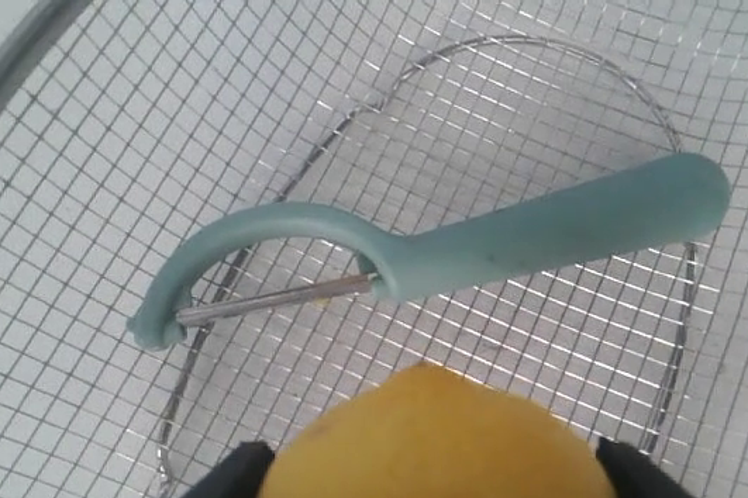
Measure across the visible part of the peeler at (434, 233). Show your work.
Actual size ≈ 15.3 cm
Edges: (148, 289), (725, 177)
Size in the image = √((725 - 148)² + (289 - 177)²) = 588 px
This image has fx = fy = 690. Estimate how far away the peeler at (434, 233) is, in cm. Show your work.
Distance = focal length · actual size / size in the image = 690 · 15.3 / 588 = 18.0 cm
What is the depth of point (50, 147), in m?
0.166
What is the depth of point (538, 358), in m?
0.197
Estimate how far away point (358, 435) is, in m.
0.095
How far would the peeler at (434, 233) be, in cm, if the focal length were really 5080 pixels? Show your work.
Distance = focal length · actual size / size in the image = 5080 · 15.3 / 588 = 132.2 cm
